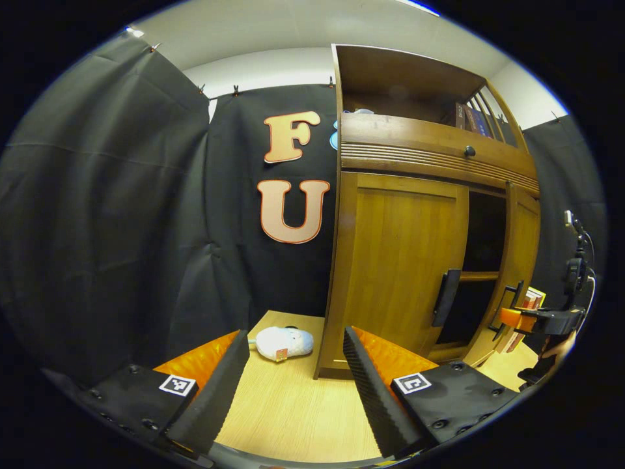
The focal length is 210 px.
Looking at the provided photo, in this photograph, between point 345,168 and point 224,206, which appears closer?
point 345,168

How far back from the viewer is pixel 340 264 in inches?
8.52

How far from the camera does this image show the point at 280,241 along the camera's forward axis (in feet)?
1.78

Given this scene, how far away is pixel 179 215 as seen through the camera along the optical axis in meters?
0.46

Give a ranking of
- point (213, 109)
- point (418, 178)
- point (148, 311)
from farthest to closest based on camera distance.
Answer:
point (213, 109), point (148, 311), point (418, 178)

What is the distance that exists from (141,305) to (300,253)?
18.18 inches

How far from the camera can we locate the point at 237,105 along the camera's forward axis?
53.3 centimetres

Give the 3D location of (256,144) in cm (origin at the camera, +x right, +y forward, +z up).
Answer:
(-15.4, 53.3, 29.6)

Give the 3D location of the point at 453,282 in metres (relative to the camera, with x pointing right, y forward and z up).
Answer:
(0.158, 0.187, -0.058)

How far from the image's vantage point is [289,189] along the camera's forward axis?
528 mm

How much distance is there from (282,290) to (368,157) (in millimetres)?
464

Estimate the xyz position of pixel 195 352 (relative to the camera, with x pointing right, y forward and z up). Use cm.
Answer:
(-6.4, 8.6, -7.6)

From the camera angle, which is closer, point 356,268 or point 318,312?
point 356,268

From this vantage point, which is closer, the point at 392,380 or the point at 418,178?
the point at 392,380

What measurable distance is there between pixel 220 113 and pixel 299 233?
53.0 cm

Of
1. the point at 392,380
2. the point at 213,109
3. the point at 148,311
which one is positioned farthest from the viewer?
the point at 213,109

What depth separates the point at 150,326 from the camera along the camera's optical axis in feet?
1.25

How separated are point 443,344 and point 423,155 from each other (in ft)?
0.92

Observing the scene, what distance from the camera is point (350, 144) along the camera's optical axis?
0.676 ft

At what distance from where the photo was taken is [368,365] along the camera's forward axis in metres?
0.08

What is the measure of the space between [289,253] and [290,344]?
298 millimetres

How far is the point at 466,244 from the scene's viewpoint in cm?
19.8

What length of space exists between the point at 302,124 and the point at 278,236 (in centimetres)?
36.9
